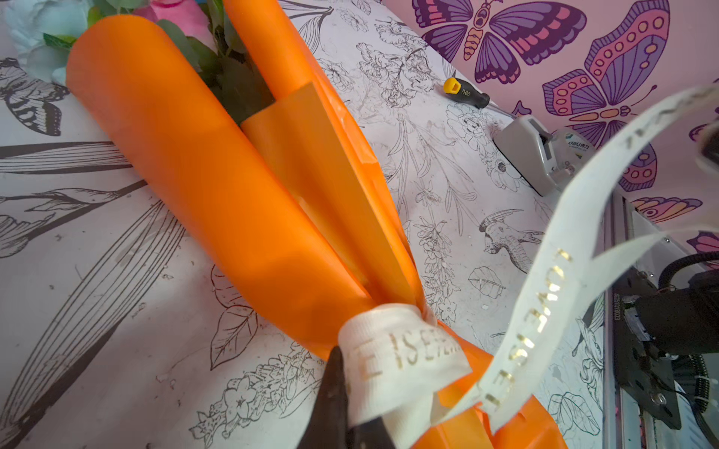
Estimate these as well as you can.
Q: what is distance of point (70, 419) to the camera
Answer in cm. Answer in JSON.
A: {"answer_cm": 12.9}
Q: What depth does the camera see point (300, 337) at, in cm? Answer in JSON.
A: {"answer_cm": 14.6}
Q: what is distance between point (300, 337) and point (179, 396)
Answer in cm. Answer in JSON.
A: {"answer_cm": 7.8}
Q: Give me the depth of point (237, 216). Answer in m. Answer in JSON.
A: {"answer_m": 0.131}
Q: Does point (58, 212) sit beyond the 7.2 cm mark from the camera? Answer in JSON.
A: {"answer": true}
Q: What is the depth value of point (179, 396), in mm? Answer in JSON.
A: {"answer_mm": 148}
